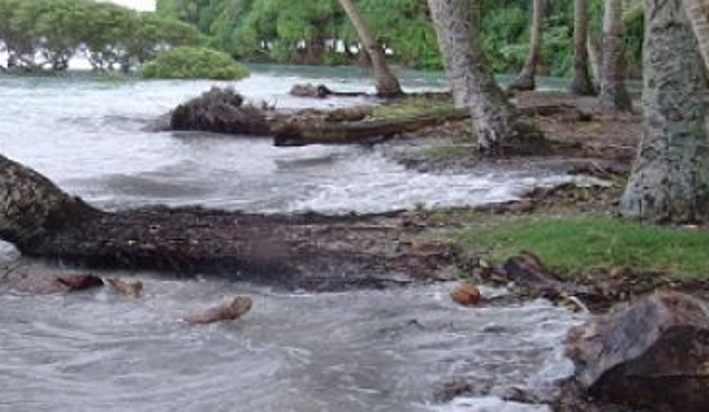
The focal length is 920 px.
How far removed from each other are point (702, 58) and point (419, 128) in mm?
9222

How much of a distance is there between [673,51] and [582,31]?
1642cm

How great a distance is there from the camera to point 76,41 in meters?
53.6

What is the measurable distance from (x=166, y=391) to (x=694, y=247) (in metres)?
3.72

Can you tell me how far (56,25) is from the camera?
51410 mm

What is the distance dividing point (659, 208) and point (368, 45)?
20393 millimetres

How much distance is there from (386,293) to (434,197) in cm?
380

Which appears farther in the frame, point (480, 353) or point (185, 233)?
point (185, 233)

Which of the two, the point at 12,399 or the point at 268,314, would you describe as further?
the point at 268,314

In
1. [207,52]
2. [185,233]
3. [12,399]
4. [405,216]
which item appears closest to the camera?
[12,399]

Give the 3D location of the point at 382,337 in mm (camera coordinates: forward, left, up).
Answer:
(5094, -150, -729)

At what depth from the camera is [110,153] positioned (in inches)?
629

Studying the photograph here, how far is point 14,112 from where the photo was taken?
2473 centimetres

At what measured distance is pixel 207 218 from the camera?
782 centimetres

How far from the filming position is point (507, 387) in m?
4.26

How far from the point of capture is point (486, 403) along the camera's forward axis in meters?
4.09

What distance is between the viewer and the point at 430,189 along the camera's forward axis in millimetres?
10286

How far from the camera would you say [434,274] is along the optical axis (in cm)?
639

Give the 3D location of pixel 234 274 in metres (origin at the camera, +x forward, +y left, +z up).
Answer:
(6.62, 0.88, -0.50)

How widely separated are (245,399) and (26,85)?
38544 mm

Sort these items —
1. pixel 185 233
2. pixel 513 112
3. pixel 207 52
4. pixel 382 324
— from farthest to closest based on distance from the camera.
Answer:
pixel 207 52, pixel 513 112, pixel 185 233, pixel 382 324

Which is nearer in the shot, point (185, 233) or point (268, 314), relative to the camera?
point (268, 314)

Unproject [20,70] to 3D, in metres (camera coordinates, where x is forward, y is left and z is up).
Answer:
(53.97, 20.06, 8.18)
